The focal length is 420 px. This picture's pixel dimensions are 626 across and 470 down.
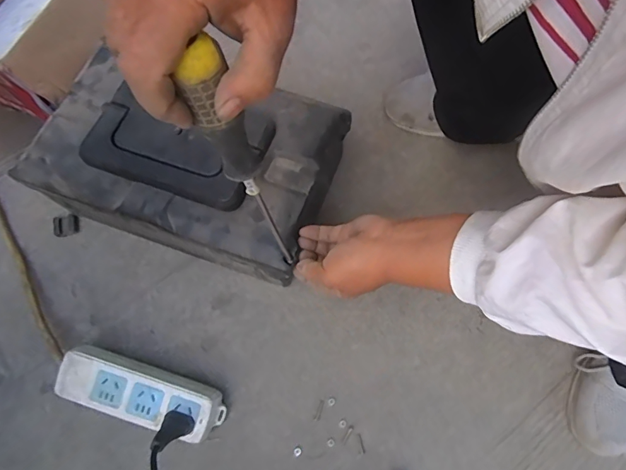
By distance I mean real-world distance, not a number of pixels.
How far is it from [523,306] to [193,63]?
236 mm

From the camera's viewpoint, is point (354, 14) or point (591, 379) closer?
point (591, 379)

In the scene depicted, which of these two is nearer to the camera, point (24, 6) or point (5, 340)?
point (5, 340)

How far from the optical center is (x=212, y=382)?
499 millimetres

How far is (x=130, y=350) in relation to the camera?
51.9 cm

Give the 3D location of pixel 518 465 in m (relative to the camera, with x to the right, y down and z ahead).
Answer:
(0.232, 0.259, 0.449)

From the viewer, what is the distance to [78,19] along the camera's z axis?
534 mm

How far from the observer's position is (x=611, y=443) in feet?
1.378

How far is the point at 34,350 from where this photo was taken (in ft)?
1.732

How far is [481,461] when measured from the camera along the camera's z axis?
45.1 cm

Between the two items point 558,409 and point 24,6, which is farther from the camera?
point 24,6

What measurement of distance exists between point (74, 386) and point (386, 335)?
0.348 m

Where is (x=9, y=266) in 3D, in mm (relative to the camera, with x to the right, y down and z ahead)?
(-376, 40, 560)

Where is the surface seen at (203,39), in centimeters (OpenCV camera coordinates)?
(-5.4, -9.8, 21.4)

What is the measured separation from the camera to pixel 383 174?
57.0 cm

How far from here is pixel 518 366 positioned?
482 millimetres

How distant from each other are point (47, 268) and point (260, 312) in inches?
11.09

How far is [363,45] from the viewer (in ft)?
2.108

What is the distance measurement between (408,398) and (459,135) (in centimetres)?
34.3

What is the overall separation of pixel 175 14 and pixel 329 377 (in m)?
0.407

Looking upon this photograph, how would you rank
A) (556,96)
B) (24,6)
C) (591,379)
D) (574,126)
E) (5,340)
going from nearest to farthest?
1. (574,126)
2. (556,96)
3. (591,379)
4. (5,340)
5. (24,6)

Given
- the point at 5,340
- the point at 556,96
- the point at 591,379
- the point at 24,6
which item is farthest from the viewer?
the point at 24,6

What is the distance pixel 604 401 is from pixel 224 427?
1.392ft
